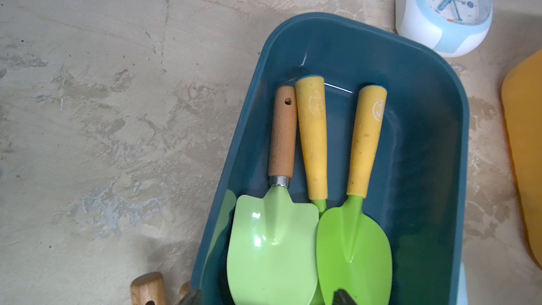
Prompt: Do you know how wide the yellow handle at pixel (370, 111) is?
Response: 2.2 centimeters

